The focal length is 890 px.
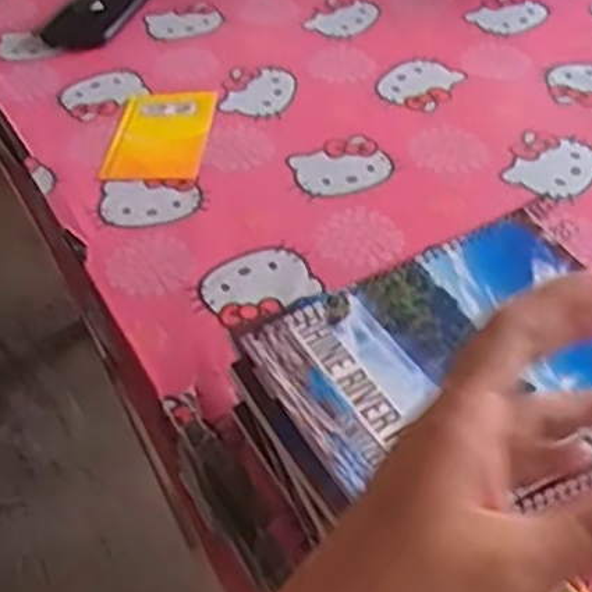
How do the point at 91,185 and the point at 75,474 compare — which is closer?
the point at 91,185

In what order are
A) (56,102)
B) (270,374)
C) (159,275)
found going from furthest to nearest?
1. (56,102)
2. (159,275)
3. (270,374)

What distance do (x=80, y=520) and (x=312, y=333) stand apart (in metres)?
1.193

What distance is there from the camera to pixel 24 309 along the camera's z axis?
1862 mm

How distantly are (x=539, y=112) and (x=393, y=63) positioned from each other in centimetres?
15.6

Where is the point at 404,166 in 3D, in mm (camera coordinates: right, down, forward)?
(88, -104, 708)

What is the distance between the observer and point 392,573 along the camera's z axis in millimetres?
240

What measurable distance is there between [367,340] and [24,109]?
19.25 inches

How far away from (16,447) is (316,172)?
44.65 inches

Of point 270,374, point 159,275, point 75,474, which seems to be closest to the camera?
point 270,374

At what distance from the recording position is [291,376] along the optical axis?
0.472 m

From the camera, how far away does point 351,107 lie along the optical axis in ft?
2.547

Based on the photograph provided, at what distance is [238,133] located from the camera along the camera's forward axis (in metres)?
0.764

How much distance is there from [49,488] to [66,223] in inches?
41.55

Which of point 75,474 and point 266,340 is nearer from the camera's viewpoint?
point 266,340

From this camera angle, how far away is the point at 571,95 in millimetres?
765

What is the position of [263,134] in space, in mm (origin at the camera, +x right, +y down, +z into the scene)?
(-27, -139, 760)

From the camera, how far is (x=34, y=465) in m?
1.650

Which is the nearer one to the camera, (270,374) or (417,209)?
(270,374)

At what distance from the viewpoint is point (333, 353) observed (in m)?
0.481

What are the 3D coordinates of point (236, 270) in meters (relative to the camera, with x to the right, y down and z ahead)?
(-0.042, -0.018, 0.631)

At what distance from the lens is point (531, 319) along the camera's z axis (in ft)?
0.883

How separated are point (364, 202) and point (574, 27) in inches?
13.36
